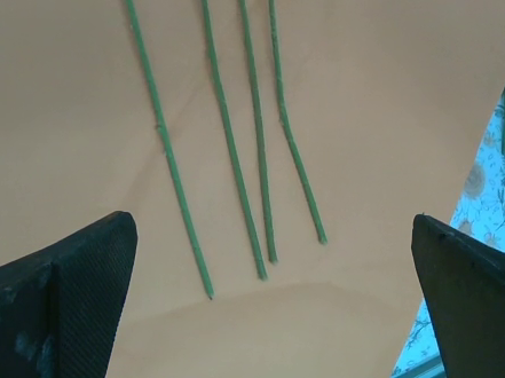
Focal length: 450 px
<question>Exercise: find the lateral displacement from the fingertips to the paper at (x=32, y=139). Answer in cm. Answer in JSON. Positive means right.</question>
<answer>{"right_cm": -16.2}</answer>
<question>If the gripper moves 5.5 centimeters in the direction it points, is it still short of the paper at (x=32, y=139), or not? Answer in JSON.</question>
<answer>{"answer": true}</answer>
